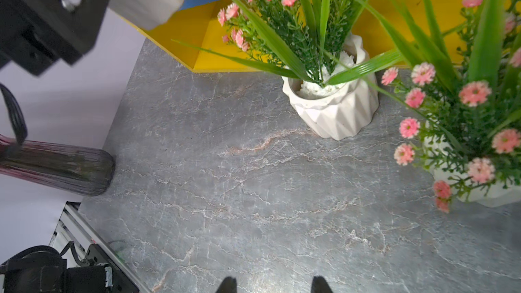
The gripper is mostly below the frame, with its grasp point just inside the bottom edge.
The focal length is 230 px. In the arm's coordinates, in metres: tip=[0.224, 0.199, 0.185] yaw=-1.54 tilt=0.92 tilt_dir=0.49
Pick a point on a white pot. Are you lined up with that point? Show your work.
White pot: at (337, 114)
Where the gripper would land if lowered straight down: (358, 264)
Error right in the image ≈ 0.006 m, after correcting for the viewing angle (in raw pixels, the point is left of the landing spot)
Error up in the image ≈ 0.130 m
Image right, in the arm's axes = (cos(yaw), sin(yaw)) = (cos(-1.54), sin(-1.54)) = (0.031, -1.000)
Image up, in the arm's axes = (-sin(yaw), cos(yaw)) = (1.000, 0.031)
Move = error right × image right + error up × image up = 0.006 × (0.031, -1.000) + 0.130 × (1.000, 0.031) = (0.130, -0.002) m
New position = tip + move = (0.224, 0.199) + (0.130, -0.002) = (0.354, 0.197) m
Length of the move = √(0.130² + (-0.002)²) = 0.130 m
Lined up (within 0.02 m)? 0.130 ≥ 0.02, so no
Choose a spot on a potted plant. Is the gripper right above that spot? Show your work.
Potted plant: at (502, 133)
Where the gripper would land if lowered straight down: (358, 264)
Error right in the image ≈ 0.095 m
Error up in the image ≈ 0.061 m
Image right, in the arm's axes = (cos(yaw), sin(yaw)) = (cos(-1.54), sin(-1.54)) = (0.031, -1.000)
Image up, in the arm's axes = (-sin(yaw), cos(yaw)) = (1.000, 0.031)
Move = error right × image right + error up × image up = 0.095 × (0.031, -1.000) + 0.061 × (1.000, 0.031) = (0.064, -0.093) m
New position = tip + move = (0.224, 0.199) + (0.064, -0.093) = (0.288, 0.106) m
Length of the move = √(0.064² + (-0.093)²) = 0.113 m
Lined up (within 0.02 m)? 0.113 ≥ 0.02, so no
